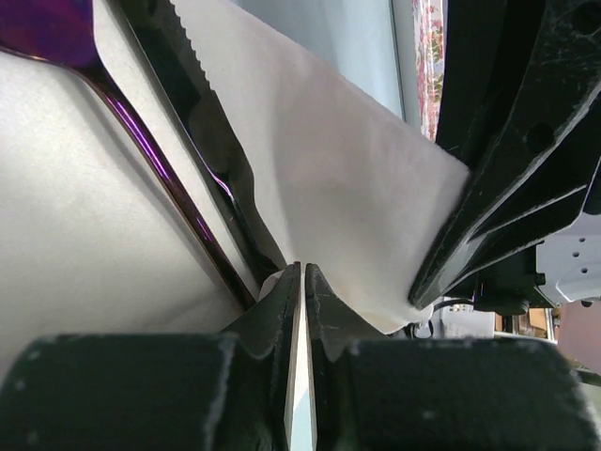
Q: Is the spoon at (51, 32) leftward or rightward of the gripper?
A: left
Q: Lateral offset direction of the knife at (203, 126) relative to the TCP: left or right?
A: left
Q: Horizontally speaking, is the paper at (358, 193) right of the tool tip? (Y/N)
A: Y
